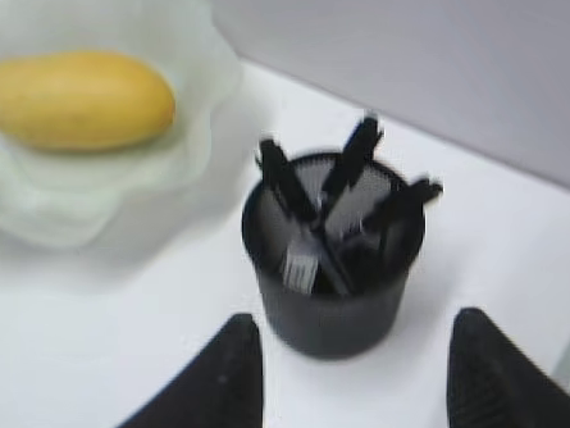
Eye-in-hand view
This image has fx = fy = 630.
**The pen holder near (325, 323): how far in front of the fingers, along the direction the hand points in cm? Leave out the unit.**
15.5

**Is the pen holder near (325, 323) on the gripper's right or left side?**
left

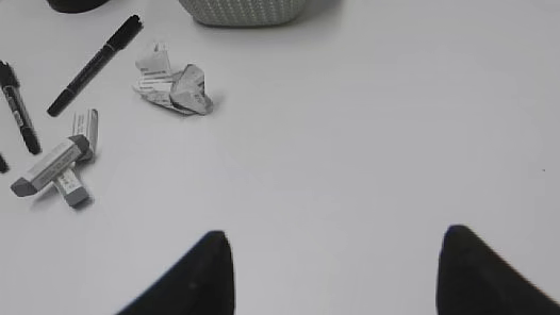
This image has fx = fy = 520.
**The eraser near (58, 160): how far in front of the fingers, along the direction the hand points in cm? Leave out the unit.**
28.5

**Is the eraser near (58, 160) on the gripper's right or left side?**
left

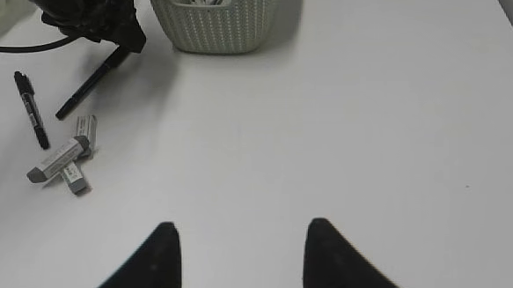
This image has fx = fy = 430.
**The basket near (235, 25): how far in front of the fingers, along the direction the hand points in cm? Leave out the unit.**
41.1

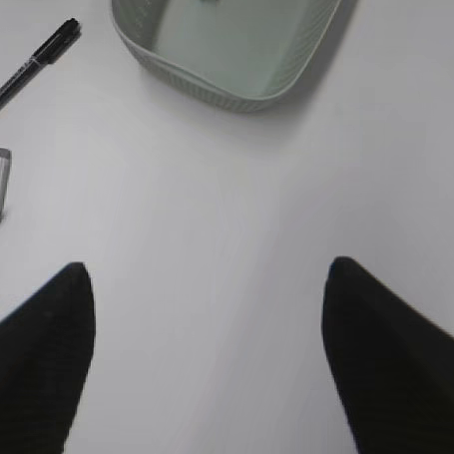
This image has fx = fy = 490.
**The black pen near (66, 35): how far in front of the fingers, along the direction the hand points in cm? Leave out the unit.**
34.1

